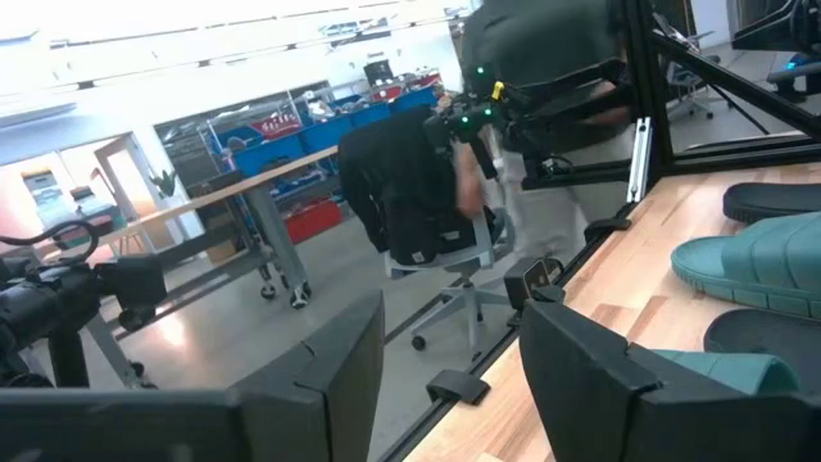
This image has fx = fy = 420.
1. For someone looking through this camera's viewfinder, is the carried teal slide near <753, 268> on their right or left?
Right.
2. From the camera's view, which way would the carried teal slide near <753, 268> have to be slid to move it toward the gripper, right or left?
Left.
